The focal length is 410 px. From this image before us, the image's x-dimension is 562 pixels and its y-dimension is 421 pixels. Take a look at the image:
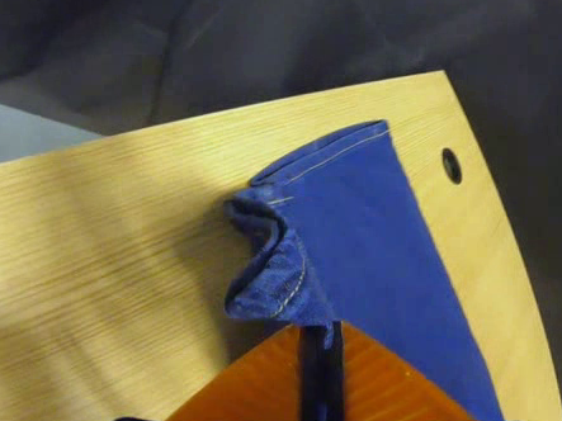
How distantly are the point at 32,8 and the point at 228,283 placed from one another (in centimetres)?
62.7

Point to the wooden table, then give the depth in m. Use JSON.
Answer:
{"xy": [20, 260], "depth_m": 0.174}

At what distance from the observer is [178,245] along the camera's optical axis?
0.241 m

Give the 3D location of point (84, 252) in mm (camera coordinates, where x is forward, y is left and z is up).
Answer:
(200, 106, -29)

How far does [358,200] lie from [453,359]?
24.2 cm

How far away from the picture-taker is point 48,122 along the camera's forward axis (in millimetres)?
883

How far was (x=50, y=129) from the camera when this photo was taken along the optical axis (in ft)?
2.894

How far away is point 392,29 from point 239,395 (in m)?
0.682

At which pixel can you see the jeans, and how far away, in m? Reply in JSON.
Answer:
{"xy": [344, 247], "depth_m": 0.329}

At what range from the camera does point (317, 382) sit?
9.8 centimetres

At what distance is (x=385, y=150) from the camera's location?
0.410 metres

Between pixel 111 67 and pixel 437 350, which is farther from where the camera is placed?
pixel 111 67

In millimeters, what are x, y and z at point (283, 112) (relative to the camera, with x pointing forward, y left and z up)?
(331, -1, 93)

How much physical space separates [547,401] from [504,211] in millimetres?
464

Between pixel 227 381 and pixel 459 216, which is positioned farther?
pixel 459 216

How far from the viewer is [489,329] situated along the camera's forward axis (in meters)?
0.495

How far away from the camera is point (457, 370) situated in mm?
401

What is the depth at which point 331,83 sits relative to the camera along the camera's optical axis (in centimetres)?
72.2

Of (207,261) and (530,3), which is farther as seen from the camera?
(530,3)
